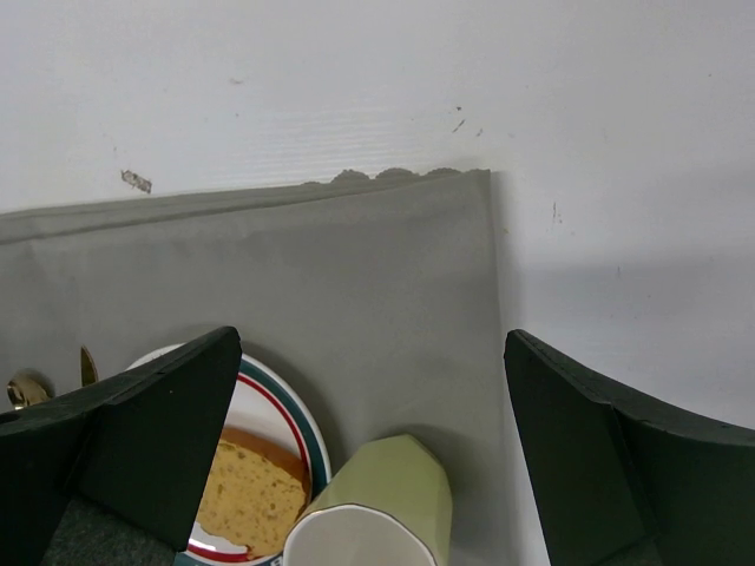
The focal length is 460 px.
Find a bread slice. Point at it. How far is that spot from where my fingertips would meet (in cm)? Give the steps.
Where the fingertips would meet: at (369, 339), depth ≈ 14.9 cm
Bread slice: at (255, 498), depth ≈ 32.6 cm
Ahead = object depth - fingertip depth = 32.6 - 14.9 = 17.7 cm
Right of the fingertips ≈ -8.8 cm
Down from the fingertips ≈ 13.6 cm
Distance = √(ahead² + right² + down²) = √(17.7² + (-8.8)² + 13.6²) = 24.0 cm
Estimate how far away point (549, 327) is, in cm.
30.6
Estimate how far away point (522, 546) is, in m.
0.320
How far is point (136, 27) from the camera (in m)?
0.358
